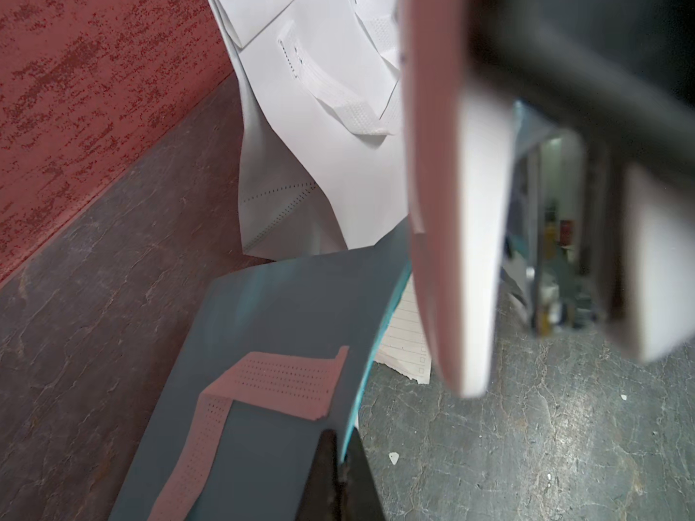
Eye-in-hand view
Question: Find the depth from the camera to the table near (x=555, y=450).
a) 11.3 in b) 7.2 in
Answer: a) 11.3 in

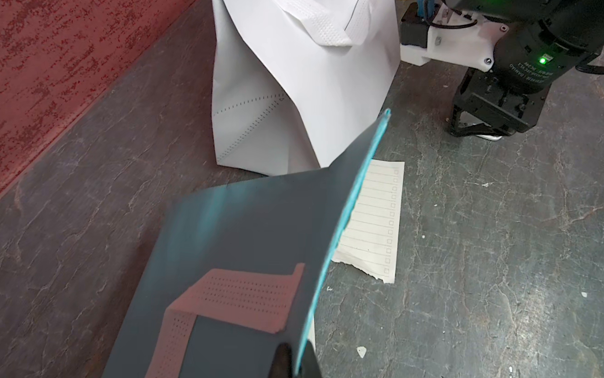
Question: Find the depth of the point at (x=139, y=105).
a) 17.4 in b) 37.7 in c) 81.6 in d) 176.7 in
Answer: a) 17.4 in

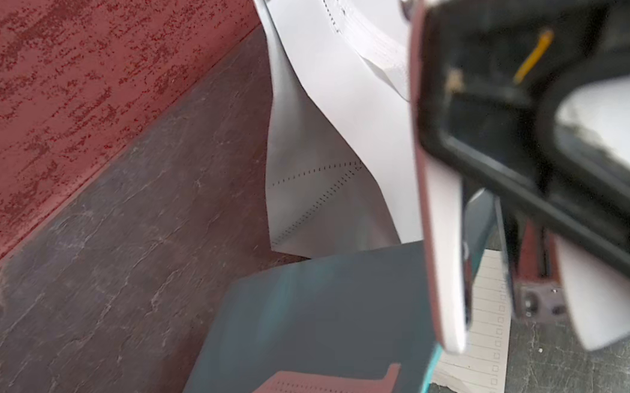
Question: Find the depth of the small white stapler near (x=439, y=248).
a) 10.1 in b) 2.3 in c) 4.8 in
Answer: b) 2.3 in

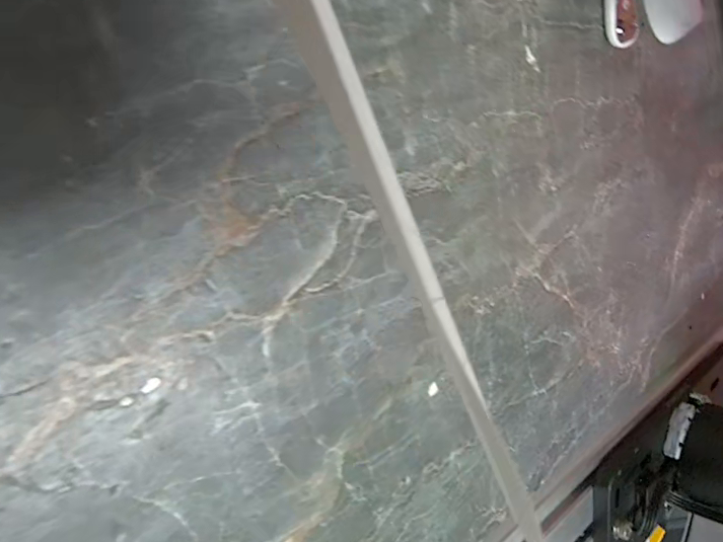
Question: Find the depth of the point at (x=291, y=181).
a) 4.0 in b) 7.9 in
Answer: b) 7.9 in

